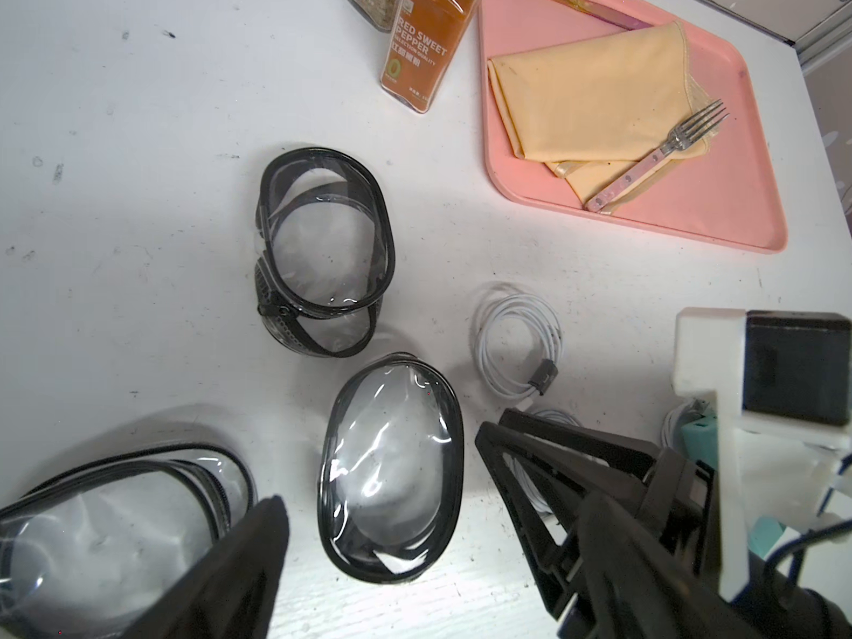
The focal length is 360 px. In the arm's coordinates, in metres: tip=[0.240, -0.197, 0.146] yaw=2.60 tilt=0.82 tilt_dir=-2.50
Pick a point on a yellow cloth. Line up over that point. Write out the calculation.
Yellow cloth: pixel (594, 101)
Spot straight below the gripper: (356, 465)
Gap right in the picture: about 0.211 m
Gap up in the picture: about 0.296 m
Picture right, in the arm's axes = (cos(yaw), sin(yaw)) = (cos(2.60), sin(2.60)) = (-0.857, 0.516)
Picture up, in the arm's axes = (-sin(yaw), cos(yaw)) = (-0.516, -0.857)
Move = gap right * picture right + gap up * picture up = 0.211 * (-0.857, 0.516) + 0.296 * (-0.516, -0.857) = (-0.334, -0.145) m
Target = tip + move = (0.240, -0.197) + (-0.334, -0.145) = (-0.094, -0.342) m
Distance to move = sqrt((-0.334)^2 + (-0.145)^2) = 0.364 m
Already lined up (within 0.02 m)? 0.364 >= 0.02, so no
